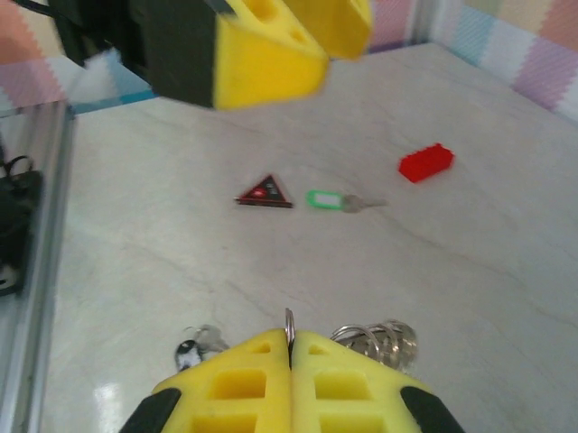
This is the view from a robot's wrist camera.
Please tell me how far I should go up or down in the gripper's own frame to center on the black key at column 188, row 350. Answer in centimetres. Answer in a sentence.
The gripper's vertical error to the black key at column 188, row 350, expressed in its own frame, is 17 centimetres down.
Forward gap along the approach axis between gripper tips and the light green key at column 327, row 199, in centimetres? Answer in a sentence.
Only counting the approach direction, the light green key at column 327, row 199 is forward of the fingertip plane by 32 centimetres.
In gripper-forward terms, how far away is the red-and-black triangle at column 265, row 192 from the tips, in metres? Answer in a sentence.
The along-axis distance from the fingertips to the red-and-black triangle at column 265, row 192 works out to 0.33 metres.
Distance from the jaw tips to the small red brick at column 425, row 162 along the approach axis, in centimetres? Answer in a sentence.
The along-axis distance from the fingertips to the small red brick at column 425, row 162 works out to 36 centimetres.
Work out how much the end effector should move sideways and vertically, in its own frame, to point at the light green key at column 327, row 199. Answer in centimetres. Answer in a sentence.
In the end effector's frame, pointing the fingers straight at the light green key at column 327, row 199 calls for a shift of 5 centimetres right and 9 centimetres down.
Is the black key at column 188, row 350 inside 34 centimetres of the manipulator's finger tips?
Yes
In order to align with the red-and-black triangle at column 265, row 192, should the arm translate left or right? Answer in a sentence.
With respect to the fingers, the red-and-black triangle at column 265, row 192 is located on the left.
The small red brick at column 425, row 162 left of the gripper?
No
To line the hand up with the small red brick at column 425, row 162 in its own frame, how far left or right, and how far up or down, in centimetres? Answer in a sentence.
In gripper coordinates, pointing the fingers straight at the small red brick at column 425, row 162 calls for a shift of 17 centimetres right and 6 centimetres down.
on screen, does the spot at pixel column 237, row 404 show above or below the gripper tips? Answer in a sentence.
In the picture, the spot at pixel column 237, row 404 is below the gripper tips.
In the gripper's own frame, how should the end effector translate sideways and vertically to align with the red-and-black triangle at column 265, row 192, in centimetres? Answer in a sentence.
To center the red-and-black triangle at column 265, row 192 on the tool axis, the gripper moves 3 centimetres left and 9 centimetres down.
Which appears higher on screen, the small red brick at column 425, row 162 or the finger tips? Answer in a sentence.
In the camera image, the small red brick at column 425, row 162 appears higher than the finger tips.
